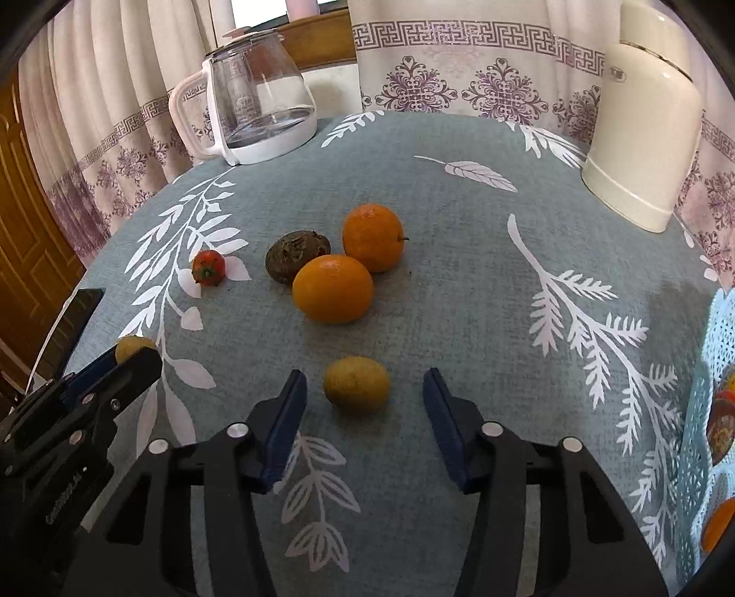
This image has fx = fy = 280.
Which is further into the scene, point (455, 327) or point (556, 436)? point (455, 327)
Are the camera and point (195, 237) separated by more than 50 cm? no
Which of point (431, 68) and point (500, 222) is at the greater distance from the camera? point (431, 68)
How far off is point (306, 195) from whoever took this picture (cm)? approximately 23.9 cm
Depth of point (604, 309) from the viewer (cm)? approximately 12.7 cm
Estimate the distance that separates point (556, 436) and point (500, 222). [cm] approximately 14.7 cm
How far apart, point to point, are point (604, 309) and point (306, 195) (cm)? approximately 25.0 cm
